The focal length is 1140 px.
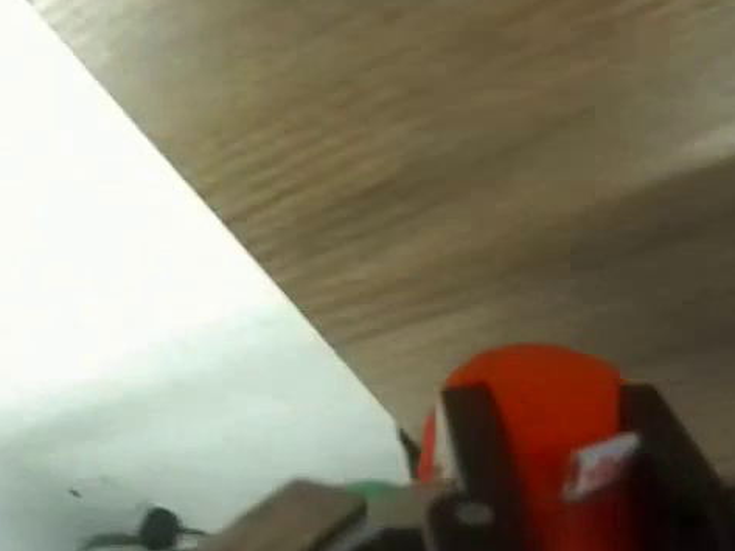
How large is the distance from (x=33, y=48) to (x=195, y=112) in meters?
0.90

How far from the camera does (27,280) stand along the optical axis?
4.393 feet

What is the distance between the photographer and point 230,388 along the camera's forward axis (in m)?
1.42

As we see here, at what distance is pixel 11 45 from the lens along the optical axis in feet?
3.58

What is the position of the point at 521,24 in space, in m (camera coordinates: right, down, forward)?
(0.029, -0.048, 0.222)

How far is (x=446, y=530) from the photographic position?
11.6 centimetres

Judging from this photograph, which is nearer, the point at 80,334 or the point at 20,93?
the point at 20,93

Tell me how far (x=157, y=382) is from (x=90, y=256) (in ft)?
0.74

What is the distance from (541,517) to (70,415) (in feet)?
4.83

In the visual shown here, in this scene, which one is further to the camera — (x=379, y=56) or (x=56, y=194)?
(x=56, y=194)

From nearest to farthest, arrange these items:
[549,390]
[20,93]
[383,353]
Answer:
[549,390] < [383,353] < [20,93]

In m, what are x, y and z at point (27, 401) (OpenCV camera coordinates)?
(-0.458, 0.170, 1.528)

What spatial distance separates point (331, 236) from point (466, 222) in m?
0.03

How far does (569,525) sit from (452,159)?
0.13 meters

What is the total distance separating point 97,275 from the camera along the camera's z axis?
1313mm

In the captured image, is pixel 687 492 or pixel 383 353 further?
pixel 383 353

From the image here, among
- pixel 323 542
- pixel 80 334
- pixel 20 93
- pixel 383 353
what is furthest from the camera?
pixel 80 334

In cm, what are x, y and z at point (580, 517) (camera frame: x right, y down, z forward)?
(2.4, 2.7, 12.6)

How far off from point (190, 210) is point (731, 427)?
96.5 cm

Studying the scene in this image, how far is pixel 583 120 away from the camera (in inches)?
9.19

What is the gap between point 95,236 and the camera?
4.146ft

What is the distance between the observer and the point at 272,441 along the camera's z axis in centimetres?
148.6

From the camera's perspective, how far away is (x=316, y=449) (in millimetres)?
1477
